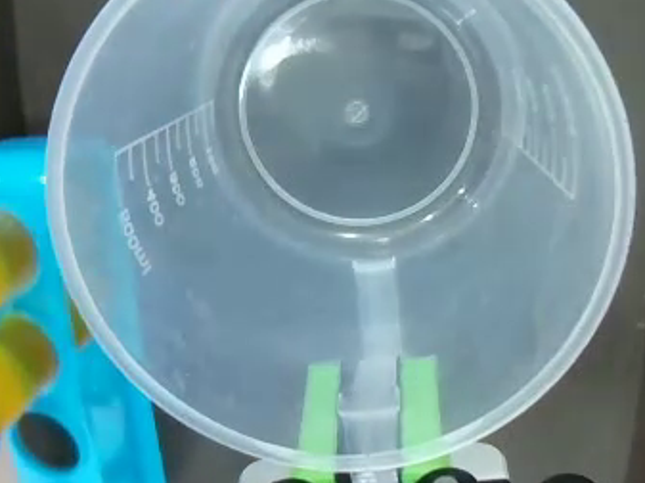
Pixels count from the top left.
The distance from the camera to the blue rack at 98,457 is 24.0 centimeters.
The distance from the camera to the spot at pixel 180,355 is 12.2 centimeters.
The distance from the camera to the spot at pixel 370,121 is 20.6 centimeters.
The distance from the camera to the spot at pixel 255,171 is 21.1 centimeters.
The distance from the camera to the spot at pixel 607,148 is 9.9 centimeters.
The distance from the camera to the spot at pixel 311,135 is 20.8 centimeters.
